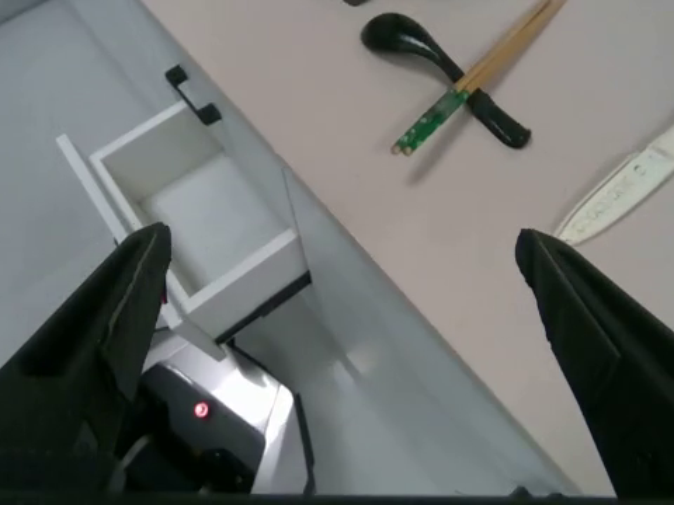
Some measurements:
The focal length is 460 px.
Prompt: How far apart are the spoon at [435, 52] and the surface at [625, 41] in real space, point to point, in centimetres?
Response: 18.9 cm.

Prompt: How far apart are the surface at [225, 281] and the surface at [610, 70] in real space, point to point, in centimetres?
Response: 49.1 cm.

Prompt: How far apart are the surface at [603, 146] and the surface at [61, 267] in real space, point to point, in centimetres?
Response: 122.6 cm.

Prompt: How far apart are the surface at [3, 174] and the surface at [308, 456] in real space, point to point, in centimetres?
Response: 118.0 cm.

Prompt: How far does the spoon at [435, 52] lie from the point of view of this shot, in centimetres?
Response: 38.0 cm.

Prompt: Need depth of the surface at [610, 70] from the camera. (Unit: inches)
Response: 16.2 in.

